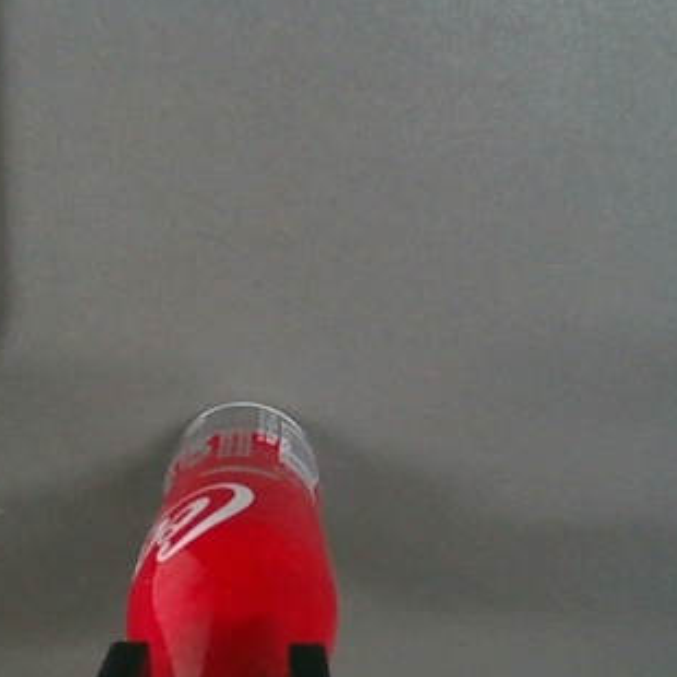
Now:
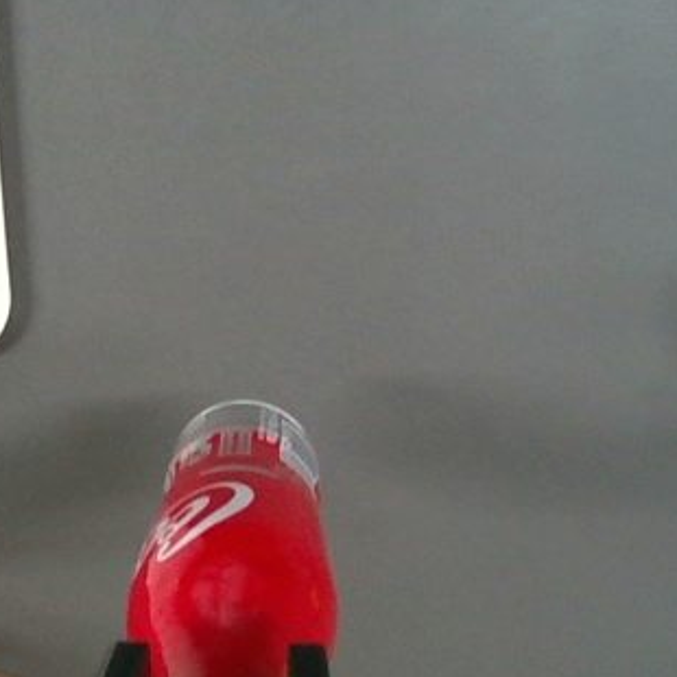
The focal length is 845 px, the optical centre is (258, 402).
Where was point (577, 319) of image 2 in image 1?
out of view
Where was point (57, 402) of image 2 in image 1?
[42, 455]
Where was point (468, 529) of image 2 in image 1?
[618, 662]
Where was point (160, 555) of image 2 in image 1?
moved
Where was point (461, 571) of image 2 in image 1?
out of view
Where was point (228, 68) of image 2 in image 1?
out of view
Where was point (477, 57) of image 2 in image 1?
out of view
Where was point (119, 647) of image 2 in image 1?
on the gripper
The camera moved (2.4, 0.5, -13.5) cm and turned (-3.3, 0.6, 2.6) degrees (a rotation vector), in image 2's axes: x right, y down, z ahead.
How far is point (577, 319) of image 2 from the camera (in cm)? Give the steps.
In image 1: out of view, so can't triangulate
Estimated depth ≈ 43.1 cm
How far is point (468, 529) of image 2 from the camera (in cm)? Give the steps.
In image 1: (618, 662)
Lens distortion: small
Corrected for the turn = (618, 662) rotated by (3.3, -0.6, -2.6) degrees = (612, 593)
Shift in x = 612 - 468 = 144 px
Pixels from centre = 612 - 258 = 354 px
Depth = (focal length × move right - pixels from centre × move ahead) / shift = (845 × 2.4 - 354 × (-13.5)) / 144 = (2028 - (-4779)) / 144 = 6807 / 144 = 47.3 cm
